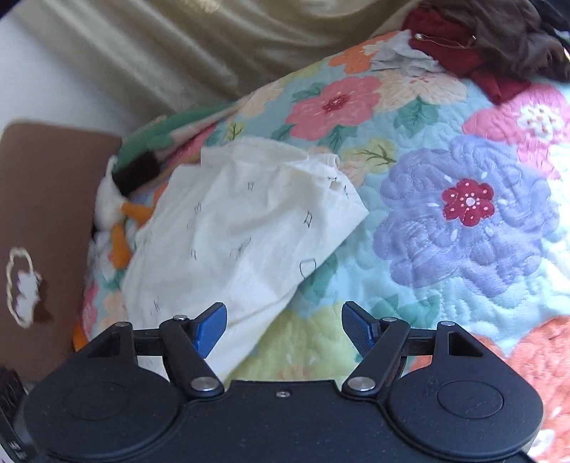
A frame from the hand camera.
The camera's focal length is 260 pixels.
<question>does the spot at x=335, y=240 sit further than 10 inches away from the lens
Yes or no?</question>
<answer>no</answer>
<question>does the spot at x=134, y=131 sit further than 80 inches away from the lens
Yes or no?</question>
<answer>no</answer>
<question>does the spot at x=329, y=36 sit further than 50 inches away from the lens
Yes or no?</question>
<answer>no</answer>
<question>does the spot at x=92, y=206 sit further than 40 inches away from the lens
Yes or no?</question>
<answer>no</answer>
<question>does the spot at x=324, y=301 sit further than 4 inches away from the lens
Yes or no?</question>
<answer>yes</answer>
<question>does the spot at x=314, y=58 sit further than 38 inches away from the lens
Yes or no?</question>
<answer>no</answer>
